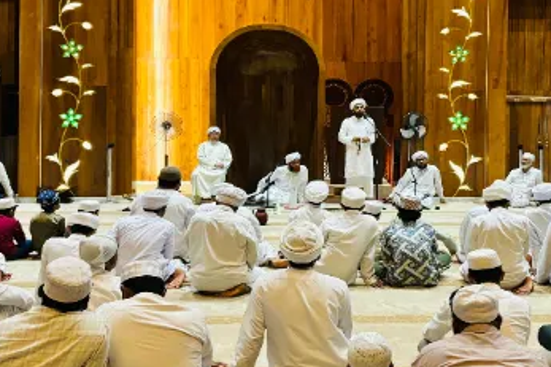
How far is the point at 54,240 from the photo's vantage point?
471 centimetres

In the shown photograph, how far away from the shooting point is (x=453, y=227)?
8528mm

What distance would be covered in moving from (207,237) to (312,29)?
6886 millimetres

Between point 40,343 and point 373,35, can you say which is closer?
point 40,343

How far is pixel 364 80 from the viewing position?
12.5m

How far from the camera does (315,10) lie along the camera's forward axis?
12518 millimetres

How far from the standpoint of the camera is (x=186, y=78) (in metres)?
12.7

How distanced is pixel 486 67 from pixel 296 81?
2862 millimetres

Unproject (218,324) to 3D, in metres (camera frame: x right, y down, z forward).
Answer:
(-0.31, 0.77, 5.51)

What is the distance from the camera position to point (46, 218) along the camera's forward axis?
712 centimetres

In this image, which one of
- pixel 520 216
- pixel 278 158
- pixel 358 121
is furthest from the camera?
pixel 278 158

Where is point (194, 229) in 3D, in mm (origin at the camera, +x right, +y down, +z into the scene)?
(-493, 280, 6136)

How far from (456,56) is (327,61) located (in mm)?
2569

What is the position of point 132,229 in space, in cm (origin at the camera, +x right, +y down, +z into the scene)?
(-83, 27, 588)

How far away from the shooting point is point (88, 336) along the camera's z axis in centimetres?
333

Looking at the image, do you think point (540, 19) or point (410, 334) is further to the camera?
point (540, 19)

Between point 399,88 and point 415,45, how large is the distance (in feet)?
6.32

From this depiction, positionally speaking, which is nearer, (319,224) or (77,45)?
(319,224)

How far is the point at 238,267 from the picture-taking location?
6.21 m

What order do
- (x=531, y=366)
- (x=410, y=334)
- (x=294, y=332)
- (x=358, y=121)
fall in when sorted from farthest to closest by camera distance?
(x=358, y=121) → (x=410, y=334) → (x=294, y=332) → (x=531, y=366)

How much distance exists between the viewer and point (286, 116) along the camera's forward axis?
12.3 m

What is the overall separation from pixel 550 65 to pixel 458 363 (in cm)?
865

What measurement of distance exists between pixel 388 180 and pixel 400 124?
2.74 feet
